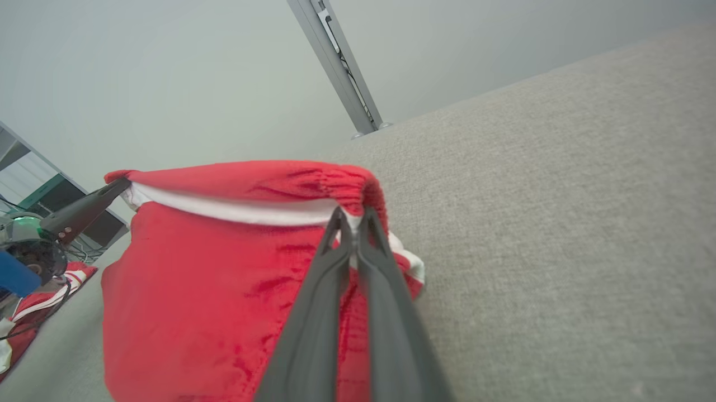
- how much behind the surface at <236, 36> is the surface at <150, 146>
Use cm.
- 21.8 centimetres.
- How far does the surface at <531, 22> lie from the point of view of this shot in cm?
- 43.7 centimetres.
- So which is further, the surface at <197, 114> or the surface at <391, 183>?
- The surface at <197, 114>.
